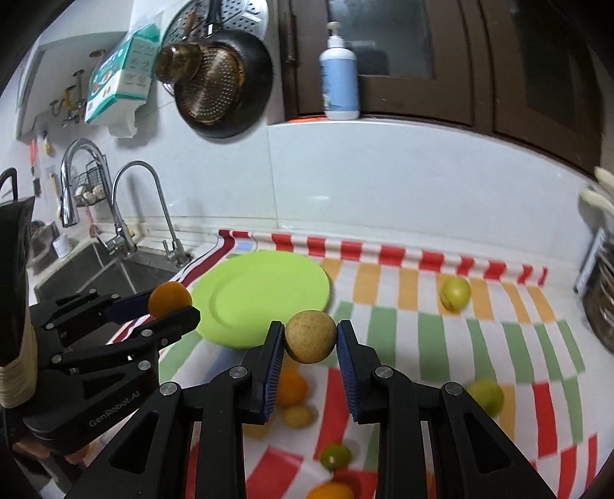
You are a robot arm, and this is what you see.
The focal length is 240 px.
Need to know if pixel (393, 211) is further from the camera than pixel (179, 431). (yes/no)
Yes.

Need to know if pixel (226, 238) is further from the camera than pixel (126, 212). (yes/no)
No.

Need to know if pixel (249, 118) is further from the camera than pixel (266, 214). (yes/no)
No.

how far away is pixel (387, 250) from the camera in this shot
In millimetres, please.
400 mm or so.

